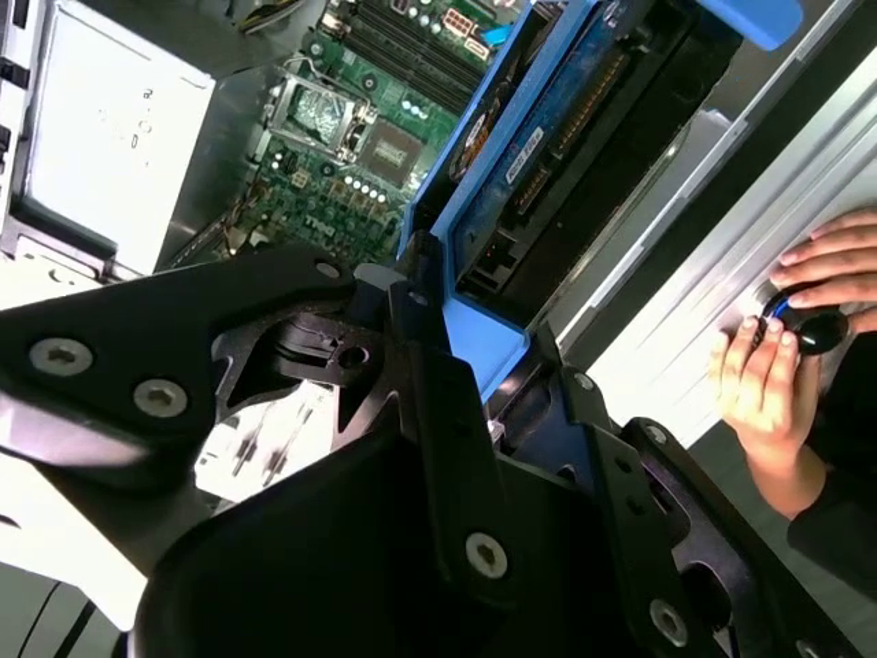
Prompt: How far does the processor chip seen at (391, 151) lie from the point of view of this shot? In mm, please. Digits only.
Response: 420

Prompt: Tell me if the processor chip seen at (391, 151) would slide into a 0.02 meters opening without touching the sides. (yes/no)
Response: No

